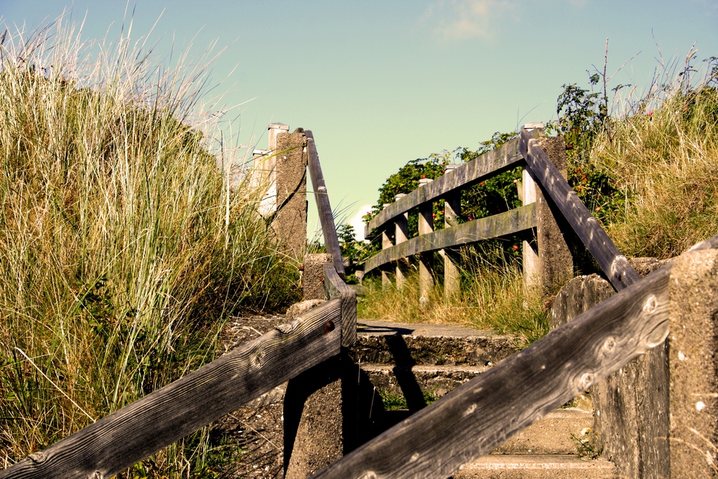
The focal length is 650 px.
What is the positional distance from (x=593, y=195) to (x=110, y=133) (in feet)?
14.1

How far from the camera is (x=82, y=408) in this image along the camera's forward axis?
2.75 meters

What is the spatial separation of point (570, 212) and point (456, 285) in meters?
2.01

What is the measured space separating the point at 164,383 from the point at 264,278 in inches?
60.2

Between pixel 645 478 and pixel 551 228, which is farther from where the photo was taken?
pixel 551 228

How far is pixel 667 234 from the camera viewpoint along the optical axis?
486cm

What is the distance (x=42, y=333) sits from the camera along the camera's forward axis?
304cm

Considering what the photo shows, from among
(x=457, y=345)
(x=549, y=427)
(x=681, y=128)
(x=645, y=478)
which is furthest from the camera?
(x=681, y=128)

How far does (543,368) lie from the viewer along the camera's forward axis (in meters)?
1.92

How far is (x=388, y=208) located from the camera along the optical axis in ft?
26.6

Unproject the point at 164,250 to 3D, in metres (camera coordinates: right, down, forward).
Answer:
(-1.01, 0.06, 3.37)

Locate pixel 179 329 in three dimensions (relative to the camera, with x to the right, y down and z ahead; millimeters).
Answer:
(-942, 474, 3422)

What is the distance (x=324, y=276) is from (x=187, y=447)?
1.01 meters

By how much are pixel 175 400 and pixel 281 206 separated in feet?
9.88

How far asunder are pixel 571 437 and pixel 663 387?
3.34 feet

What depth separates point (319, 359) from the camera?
8.39 ft

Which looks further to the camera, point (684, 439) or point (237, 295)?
point (237, 295)

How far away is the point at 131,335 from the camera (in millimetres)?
2885

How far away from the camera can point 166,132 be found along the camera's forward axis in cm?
464

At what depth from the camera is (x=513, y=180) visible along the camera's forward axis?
7.29 meters

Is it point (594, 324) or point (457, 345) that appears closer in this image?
point (594, 324)

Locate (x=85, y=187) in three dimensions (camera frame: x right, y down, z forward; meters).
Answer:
(-1.59, -0.30, 3.78)

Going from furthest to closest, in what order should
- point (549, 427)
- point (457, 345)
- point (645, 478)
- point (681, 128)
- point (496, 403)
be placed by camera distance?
point (681, 128) → point (457, 345) → point (549, 427) → point (645, 478) → point (496, 403)
